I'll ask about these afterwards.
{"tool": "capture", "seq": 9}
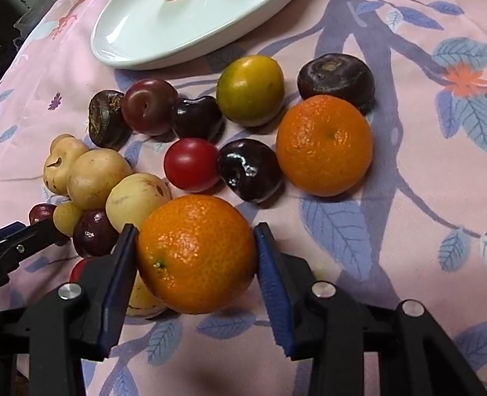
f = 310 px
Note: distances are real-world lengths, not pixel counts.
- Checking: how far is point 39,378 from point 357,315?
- About 7.3 centimetres
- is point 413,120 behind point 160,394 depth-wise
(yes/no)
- Yes
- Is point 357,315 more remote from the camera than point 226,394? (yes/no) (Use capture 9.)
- No
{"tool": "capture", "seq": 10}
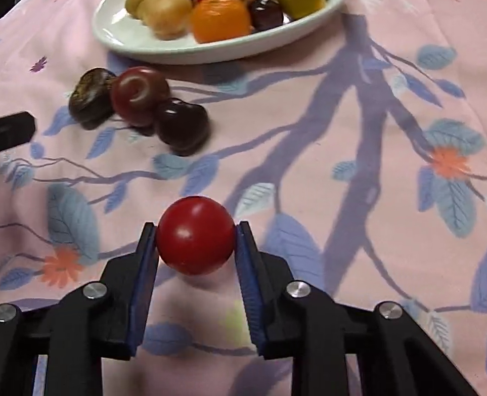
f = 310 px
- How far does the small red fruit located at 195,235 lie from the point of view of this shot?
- About 10.6 centimetres
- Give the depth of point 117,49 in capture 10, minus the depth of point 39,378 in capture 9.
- 15.9 centimetres
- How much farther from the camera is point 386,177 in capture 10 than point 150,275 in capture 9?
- 5.6 centimetres
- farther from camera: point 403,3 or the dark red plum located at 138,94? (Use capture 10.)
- Point 403,3
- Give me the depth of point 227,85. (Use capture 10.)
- About 20.8 centimetres
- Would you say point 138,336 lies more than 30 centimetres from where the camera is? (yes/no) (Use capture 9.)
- No
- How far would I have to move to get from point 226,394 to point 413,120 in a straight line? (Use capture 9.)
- About 15.2 centimetres
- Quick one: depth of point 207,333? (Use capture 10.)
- About 12.5 centimetres
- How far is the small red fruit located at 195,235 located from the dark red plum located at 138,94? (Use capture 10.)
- About 11.0 centimetres
